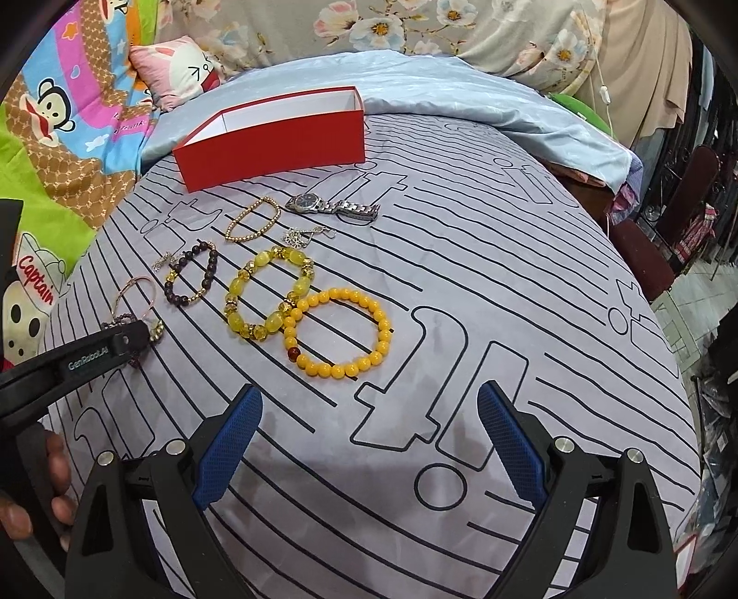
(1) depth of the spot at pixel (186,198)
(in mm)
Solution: It's roughly 281 mm from the lens.
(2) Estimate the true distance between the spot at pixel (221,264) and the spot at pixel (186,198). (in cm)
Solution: roughly 16 cm
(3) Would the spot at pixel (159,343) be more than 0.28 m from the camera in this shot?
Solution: No.
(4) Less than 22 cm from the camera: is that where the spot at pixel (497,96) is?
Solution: No.
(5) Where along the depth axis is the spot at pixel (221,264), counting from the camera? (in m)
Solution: It's about 0.21 m away.
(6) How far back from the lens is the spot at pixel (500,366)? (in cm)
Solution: 15 cm.
